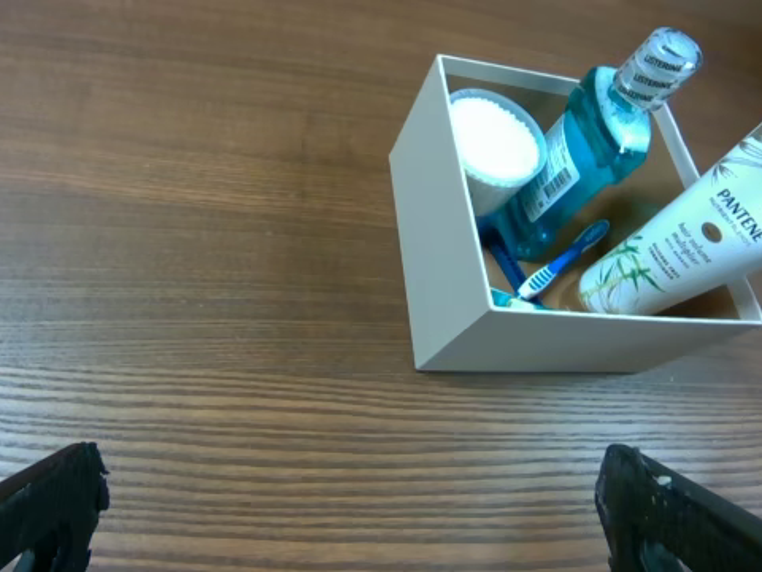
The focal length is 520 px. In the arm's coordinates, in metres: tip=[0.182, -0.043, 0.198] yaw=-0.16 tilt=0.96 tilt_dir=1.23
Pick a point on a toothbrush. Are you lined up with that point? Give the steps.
Toothbrush: pixel (594, 232)
Where the gripper would land, going straight down: (254, 525)
Gap right in the image ≈ 0.232 m
Gap up in the image ≈ 0.203 m
Image right, in the arm's axes = (cos(yaw), sin(yaw)) = (cos(-0.16), sin(-0.16)) = (0.987, -0.159)
Image up, in the arm's axes = (-sin(yaw), cos(yaw)) = (0.159, 0.987)
Move = gap right * image right + gap up * image up = 0.232 * (0.987, -0.159) + 0.203 * (0.159, 0.987) = (0.261, 0.163) m
New position = tip + move = (0.182, -0.043) + (0.261, 0.163) = (0.443, 0.120) m
Length of the move = sqrt(0.261^2 + 0.163^2) = 0.308 m
Lined up (within 0.02 m)? 0.308 >= 0.02, so no
